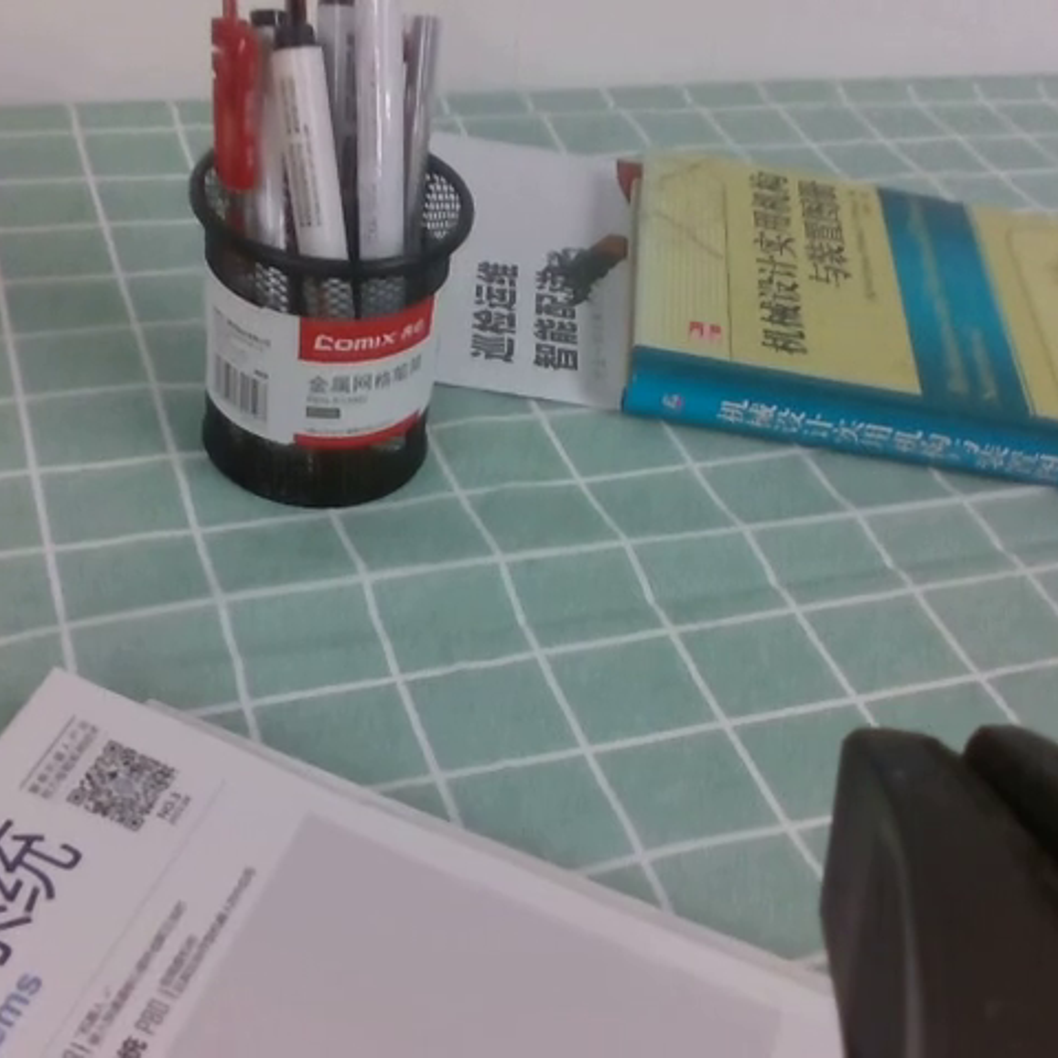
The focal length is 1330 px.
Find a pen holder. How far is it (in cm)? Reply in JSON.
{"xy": [322, 347], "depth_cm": 43.1}
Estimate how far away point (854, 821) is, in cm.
11.1
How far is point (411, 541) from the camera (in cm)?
46.4
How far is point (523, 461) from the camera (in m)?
0.51
